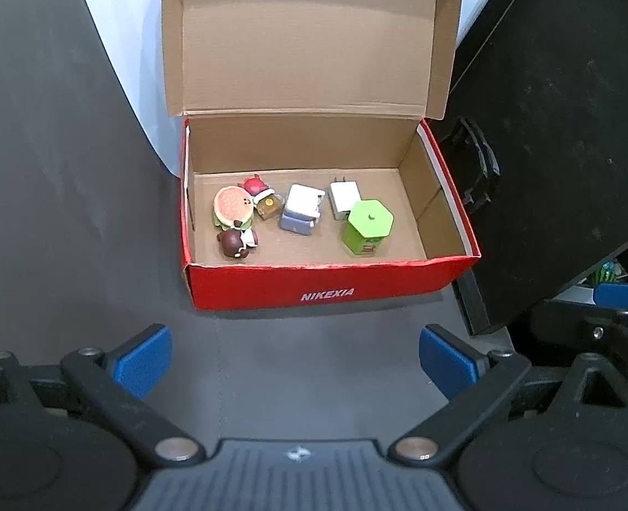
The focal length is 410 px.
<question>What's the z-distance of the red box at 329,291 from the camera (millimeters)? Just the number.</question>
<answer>457</answer>
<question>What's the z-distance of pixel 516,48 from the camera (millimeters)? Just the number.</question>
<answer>463</answer>
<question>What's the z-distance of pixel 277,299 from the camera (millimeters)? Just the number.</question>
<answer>458</answer>
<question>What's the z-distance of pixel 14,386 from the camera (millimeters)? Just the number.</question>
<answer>73</answer>
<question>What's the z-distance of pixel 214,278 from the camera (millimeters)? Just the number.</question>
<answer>394</answer>
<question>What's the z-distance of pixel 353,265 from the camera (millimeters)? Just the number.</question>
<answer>408</answer>
